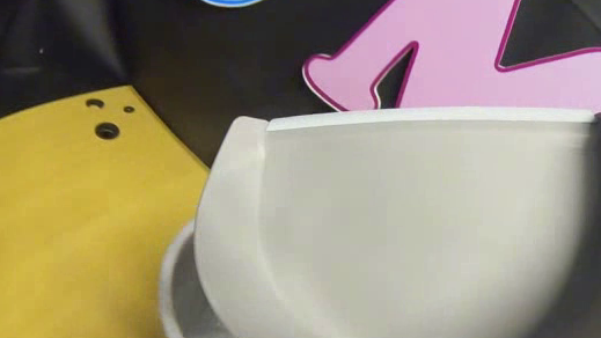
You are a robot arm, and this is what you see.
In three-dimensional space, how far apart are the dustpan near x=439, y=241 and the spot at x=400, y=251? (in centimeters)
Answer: roughly 1.9 cm
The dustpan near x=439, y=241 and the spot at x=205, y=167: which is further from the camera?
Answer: The spot at x=205, y=167 is the farther one.
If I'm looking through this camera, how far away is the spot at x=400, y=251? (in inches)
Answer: About 6.3 in.
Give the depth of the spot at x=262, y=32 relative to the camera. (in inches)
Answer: About 20.1 in from the camera.
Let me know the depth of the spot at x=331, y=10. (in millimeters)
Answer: The spot at x=331, y=10 sits about 444 mm away.
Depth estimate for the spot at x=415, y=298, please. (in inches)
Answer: Estimated at 5.8 in.
